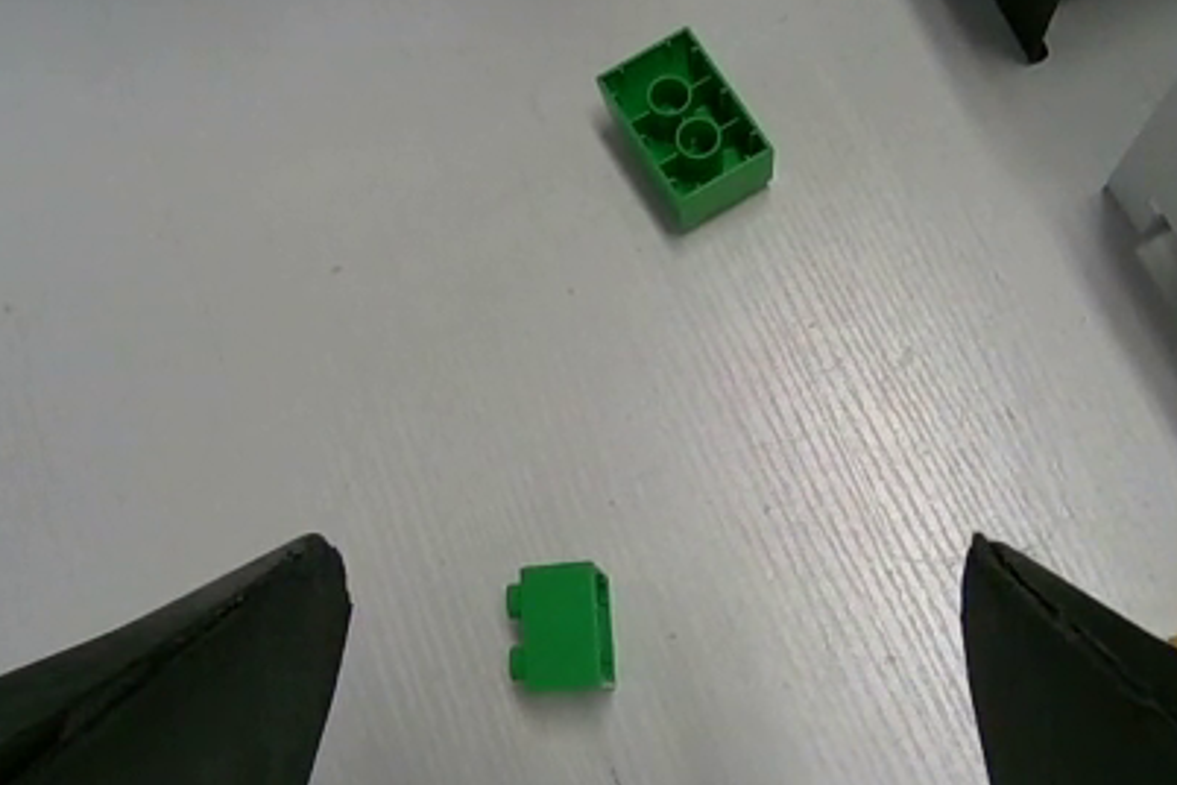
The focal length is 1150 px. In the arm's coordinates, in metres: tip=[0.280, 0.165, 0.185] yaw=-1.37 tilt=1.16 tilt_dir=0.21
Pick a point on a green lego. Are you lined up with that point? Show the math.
Green lego: at (704, 150)
Spot straight below the gripper: (691, 666)
Offset right in the picture ~ 0.003 m
Offset up in the picture ~ 0.149 m
Picture right, in the arm's axes = (cos(yaw), sin(yaw)) = (cos(-1.37), sin(-1.37)) = (0.199, -0.980)
Picture up, in the arm's axes = (-sin(yaw), cos(yaw)) = (0.980, 0.199)
Move = offset right * picture right + offset up * picture up = 0.003 * (0.199, -0.980) + 0.149 * (0.980, 0.199) = (0.147, 0.027) m
New position = tip + move = (0.280, 0.165) + (0.147, 0.027) = (0.427, 0.192) m
Distance to move = sqrt(0.147**2 + 0.027**2) = 0.149 m
Lined up (within 0.02 m)? 0.149 >= 0.02, so no
